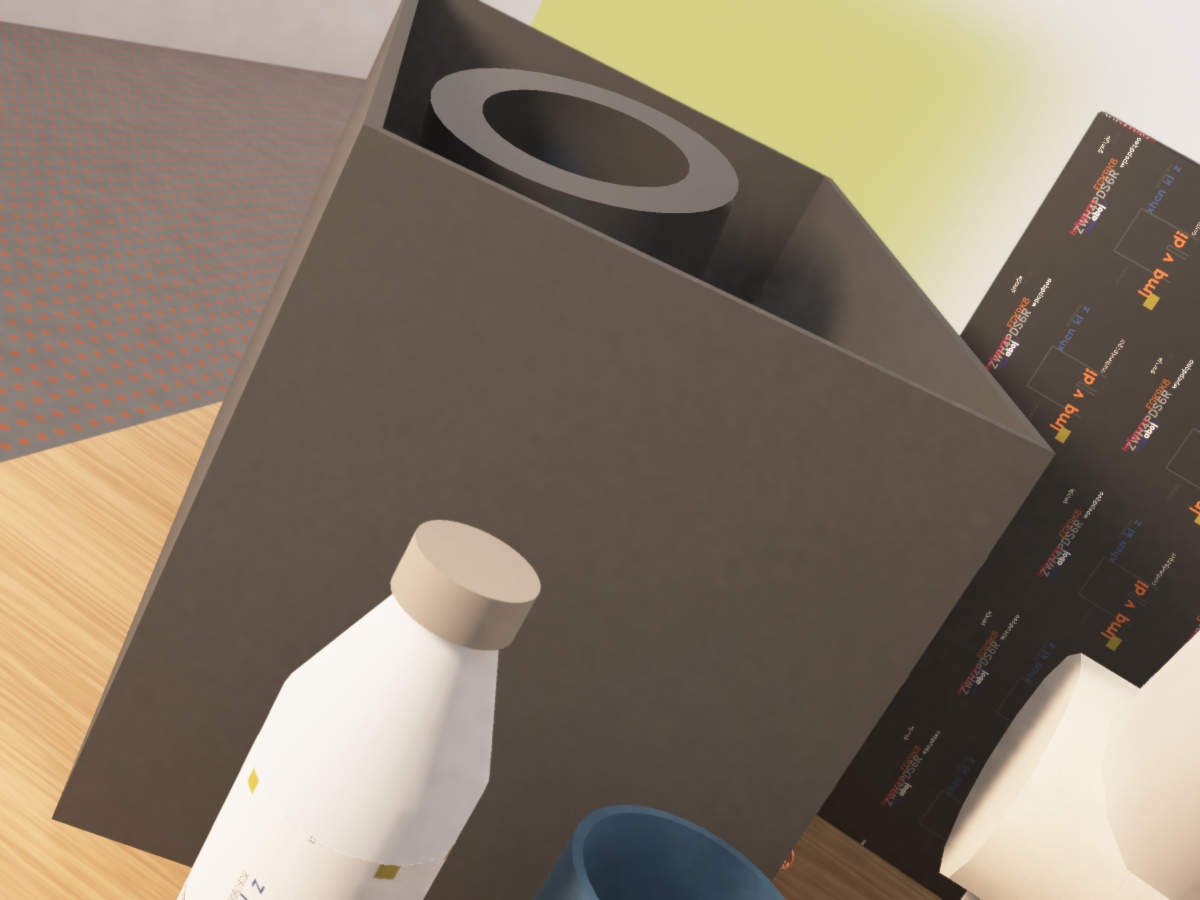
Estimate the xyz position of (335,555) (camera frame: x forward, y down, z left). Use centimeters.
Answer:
(41.9, 2.8, 7.0)

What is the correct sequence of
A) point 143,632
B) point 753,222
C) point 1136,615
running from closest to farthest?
point 143,632 < point 1136,615 < point 753,222

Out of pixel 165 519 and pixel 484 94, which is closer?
pixel 484 94

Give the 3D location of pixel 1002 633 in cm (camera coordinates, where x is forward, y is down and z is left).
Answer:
(61.9, 7.2, -15.8)

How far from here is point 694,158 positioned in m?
0.57

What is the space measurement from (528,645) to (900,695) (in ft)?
0.83

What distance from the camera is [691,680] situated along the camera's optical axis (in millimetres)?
442

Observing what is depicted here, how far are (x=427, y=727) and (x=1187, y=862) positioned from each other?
0.733 feet

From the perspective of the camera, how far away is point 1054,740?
0.45m

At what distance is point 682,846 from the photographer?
423mm

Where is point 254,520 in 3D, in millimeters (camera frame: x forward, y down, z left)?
(413, 19, 91)

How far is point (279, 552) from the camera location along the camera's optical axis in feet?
1.37

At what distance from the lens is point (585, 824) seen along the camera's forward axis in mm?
398

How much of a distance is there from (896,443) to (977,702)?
0.807 ft

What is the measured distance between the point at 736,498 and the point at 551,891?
112 millimetres

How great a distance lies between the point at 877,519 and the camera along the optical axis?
0.42 m

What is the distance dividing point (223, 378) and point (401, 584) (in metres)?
2.20

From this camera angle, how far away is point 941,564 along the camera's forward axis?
432 millimetres

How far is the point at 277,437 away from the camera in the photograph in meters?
0.40

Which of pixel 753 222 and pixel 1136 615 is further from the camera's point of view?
pixel 753 222

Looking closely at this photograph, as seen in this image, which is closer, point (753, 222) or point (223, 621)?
point (223, 621)

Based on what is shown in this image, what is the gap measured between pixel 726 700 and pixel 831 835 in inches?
9.17

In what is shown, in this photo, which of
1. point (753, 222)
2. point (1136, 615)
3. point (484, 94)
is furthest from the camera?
point (753, 222)
